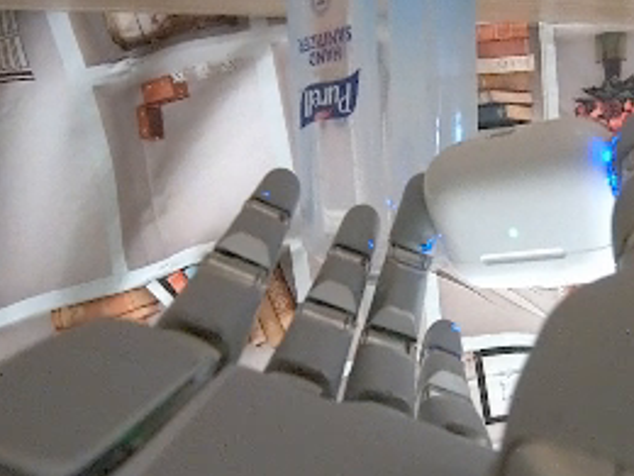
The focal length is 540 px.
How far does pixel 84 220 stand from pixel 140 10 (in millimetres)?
214

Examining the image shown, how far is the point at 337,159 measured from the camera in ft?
0.86

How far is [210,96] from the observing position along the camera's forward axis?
0.61m

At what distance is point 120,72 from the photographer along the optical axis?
24.84 inches

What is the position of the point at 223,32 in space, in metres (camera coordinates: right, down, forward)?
(-0.088, -0.193, 0.606)

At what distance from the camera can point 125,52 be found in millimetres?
629

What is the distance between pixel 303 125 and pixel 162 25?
398mm

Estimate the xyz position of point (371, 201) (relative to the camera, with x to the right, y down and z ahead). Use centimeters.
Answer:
(2.7, -1.5, 25.1)

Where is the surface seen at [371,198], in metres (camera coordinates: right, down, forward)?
(0.027, -0.016, 0.251)

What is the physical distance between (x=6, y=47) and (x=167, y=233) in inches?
8.53

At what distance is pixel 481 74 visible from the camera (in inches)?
23.72

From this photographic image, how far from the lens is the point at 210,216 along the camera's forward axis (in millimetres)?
644

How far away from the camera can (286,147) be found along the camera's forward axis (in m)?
0.63

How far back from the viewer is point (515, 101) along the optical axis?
60.8cm

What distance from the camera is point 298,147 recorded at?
0.29 metres
